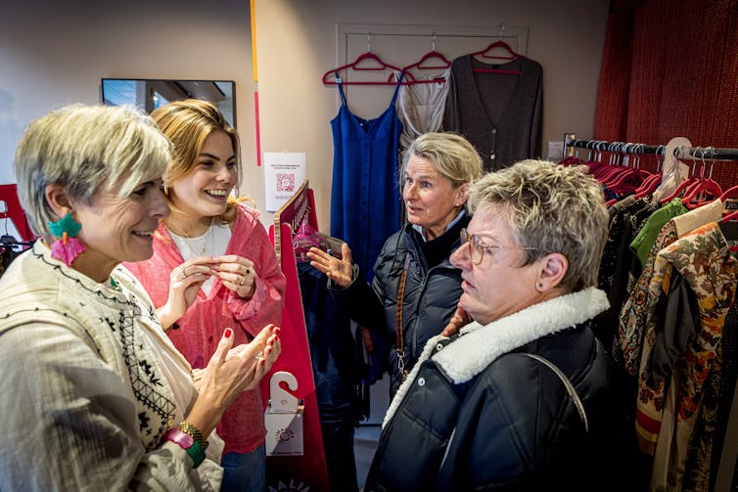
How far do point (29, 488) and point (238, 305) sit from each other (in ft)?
2.77

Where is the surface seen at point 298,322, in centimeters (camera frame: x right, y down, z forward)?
(-29, 32, 192)

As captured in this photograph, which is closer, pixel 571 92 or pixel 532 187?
pixel 532 187

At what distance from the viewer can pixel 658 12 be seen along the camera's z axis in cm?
251

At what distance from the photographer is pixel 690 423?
1.61 metres

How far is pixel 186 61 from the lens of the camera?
3.95m

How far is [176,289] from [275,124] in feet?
6.58

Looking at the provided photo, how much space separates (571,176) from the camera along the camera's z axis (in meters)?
1.08

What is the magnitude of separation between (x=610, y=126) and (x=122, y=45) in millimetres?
3859

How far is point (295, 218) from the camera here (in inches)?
84.4

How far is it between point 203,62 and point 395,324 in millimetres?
3221

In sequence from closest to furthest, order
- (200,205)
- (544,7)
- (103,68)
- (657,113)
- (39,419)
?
(39,419)
(200,205)
(657,113)
(544,7)
(103,68)

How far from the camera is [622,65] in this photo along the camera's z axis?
2.96 meters

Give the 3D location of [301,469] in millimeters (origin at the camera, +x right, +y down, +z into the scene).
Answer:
(-312, 1040, 2158)

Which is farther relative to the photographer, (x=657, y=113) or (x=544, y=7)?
(x=544, y=7)

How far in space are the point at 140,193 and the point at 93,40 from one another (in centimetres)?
378

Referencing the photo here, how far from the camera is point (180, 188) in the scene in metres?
1.47

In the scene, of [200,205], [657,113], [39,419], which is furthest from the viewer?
[657,113]

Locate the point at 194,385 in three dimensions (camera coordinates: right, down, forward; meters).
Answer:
(-0.45, 0.36, 1.19)

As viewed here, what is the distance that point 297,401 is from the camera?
6.67 ft

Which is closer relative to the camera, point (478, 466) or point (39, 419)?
point (39, 419)

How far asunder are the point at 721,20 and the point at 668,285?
1337 mm

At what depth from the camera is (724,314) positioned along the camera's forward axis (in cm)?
149
